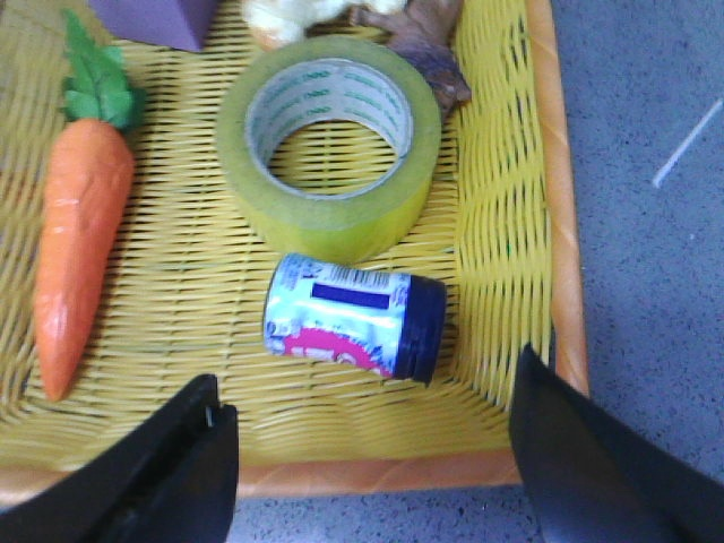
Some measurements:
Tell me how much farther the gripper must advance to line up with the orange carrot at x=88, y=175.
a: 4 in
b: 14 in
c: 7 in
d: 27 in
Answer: c
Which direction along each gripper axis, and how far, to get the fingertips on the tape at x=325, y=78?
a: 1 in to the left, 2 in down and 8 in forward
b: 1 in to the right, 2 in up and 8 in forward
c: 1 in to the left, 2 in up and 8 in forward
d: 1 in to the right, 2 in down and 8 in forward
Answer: c
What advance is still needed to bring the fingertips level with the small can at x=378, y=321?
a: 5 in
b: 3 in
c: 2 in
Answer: a
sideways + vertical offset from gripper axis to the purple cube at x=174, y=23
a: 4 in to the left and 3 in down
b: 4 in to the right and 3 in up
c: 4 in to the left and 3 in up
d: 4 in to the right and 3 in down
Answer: c
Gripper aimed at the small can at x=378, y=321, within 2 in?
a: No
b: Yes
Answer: b
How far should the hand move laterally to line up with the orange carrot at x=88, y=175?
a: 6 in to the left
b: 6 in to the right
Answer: a
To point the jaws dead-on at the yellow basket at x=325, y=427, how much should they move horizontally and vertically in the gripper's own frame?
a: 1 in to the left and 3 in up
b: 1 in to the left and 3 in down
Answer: b
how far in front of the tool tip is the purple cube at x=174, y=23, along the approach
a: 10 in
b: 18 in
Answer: a
